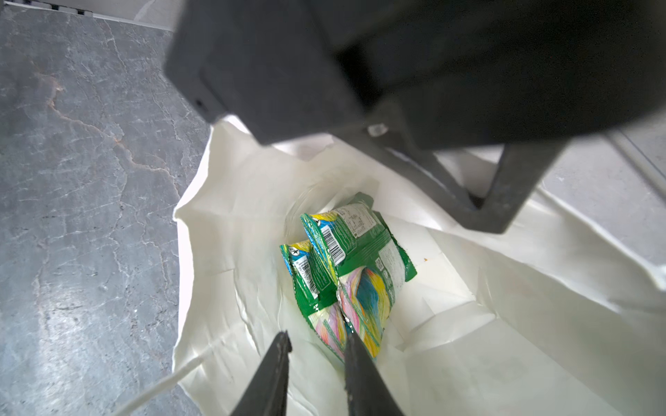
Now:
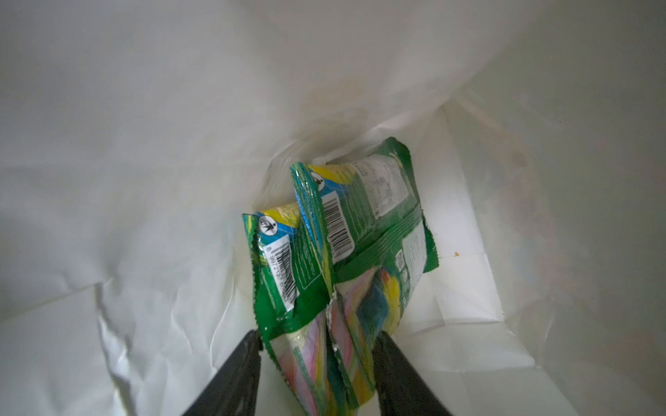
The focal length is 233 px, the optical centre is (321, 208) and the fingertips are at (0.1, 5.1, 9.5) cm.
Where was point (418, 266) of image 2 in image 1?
[397, 270]
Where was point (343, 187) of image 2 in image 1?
[331, 222]
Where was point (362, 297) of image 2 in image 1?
[357, 285]
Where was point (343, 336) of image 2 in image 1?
[351, 311]
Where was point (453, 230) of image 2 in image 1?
[418, 244]
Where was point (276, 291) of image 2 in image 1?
[306, 287]
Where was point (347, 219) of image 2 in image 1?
[337, 240]
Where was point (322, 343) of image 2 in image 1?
[339, 316]
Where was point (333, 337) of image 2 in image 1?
[344, 312]
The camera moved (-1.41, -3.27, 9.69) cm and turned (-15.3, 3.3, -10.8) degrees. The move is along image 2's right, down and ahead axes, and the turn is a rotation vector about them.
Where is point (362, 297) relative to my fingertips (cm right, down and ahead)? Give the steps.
Same point in image 1: (357, 285)
Lens distortion: small
Without the rotation = (357, 285) rotated by (15.3, -3.3, 10.8) degrees = (333, 224)
Disparity in y = 224 - 297 = -73 px
Pixels from centre = 224 - 208 = 16 px
Depth = (focal length * move down - pixels from centre * move ahead) / disparity = (233 * (-3.27) - 16 * 9.69) / (-73) = (-761.91 - 155.04) / (-73) = -916.95 / (-73) = 12.6 cm
Right of the camera ≈ 2.3 cm
Down from the camera ≈ 4.5 cm
Offset = (right, down, depth) - fingertips = (2.3, 4.5, 12.6) - (0.1, 5.1, 9.5) = (2.2, -0.6, 3.1) cm
Is that point where the fingertips would close? no
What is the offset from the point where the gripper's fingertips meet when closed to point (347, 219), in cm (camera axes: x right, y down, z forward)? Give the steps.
Same point in image 1: (337, 240)
Lens distortion: small, but non-square pixels can throw off triangulation
Depth ≈ 12.1 cm
Right of the camera = (x - centre x) * depth / focal length = (347 - 321) * 12.1 / 233 = 1.4 cm
Down from the camera = (y - centre y) * depth / focal length = (219 - 208) * 12.1 / 233 = 0.6 cm
Offset = (right, down, depth) - fingertips = (1.4, 0.6, 12.1) - (0.1, 5.1, 9.5) = (1.3, -4.5, 2.6) cm
Is that point where the fingertips would close? no
